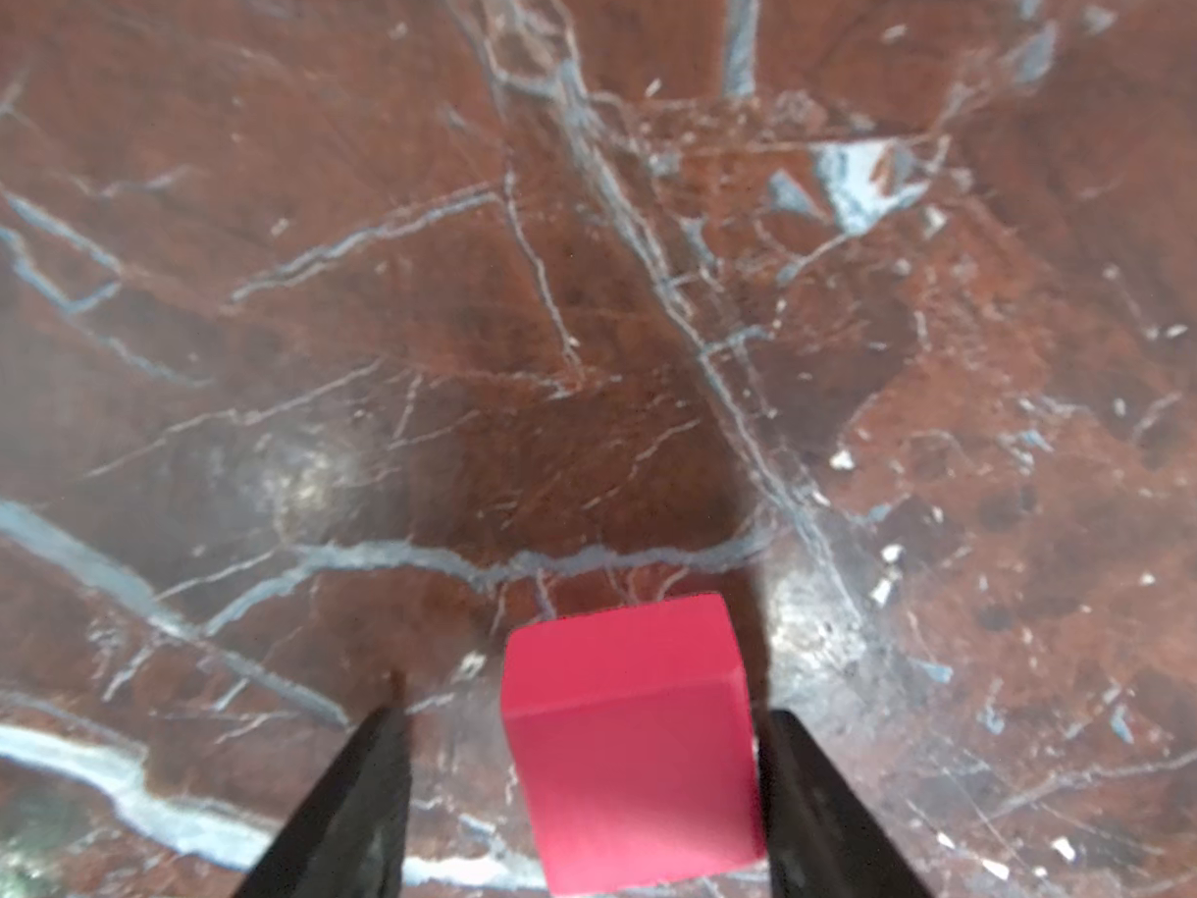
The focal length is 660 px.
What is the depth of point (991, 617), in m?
0.095
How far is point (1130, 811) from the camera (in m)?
0.107
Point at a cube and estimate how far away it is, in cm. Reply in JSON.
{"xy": [624, 686], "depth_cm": 8.1}
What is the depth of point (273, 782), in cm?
10.2
